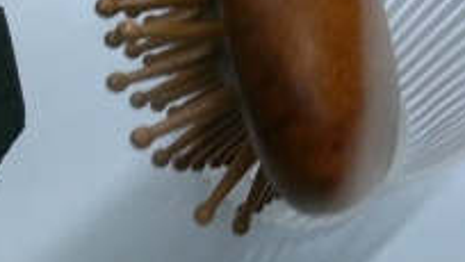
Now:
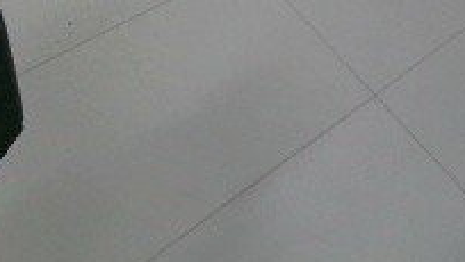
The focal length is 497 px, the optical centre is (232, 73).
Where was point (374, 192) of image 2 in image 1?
out of view
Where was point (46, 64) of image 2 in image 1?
out of view
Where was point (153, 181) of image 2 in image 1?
out of view
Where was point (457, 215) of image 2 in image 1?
out of view
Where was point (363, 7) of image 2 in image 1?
out of view
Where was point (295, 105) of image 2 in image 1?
out of view
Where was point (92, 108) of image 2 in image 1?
out of view
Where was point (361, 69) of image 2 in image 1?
out of view
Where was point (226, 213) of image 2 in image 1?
out of view
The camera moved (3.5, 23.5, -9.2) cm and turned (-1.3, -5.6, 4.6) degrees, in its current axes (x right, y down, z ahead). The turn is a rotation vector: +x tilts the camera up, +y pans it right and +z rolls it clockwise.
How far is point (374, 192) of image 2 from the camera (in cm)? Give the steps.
Match in image 1: out of view, so can't triangulate
Estimated depth ~ 20.0 cm
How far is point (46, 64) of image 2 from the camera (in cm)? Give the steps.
Match in image 1: out of view, so can't triangulate
Estimated depth ~ 20.9 cm
